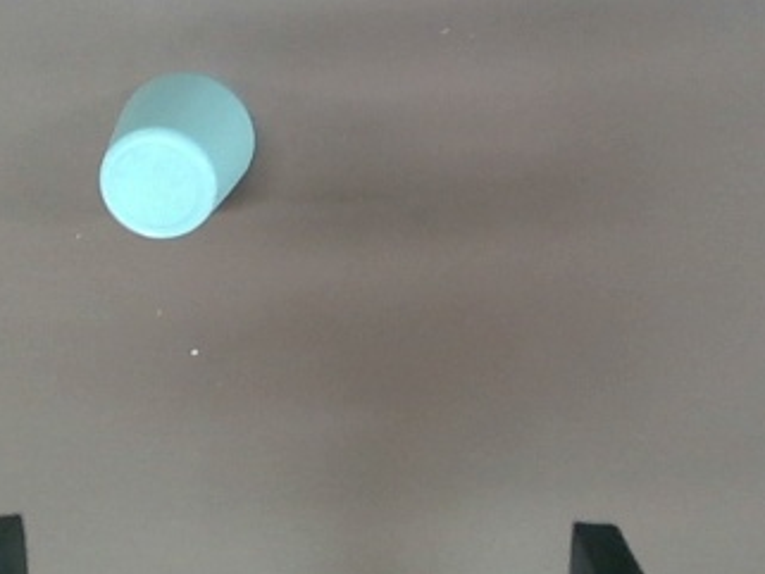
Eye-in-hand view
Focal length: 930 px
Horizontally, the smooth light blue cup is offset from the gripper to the left.
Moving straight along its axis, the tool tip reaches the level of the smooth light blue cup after 28.3 centimetres.
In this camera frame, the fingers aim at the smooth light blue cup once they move up.
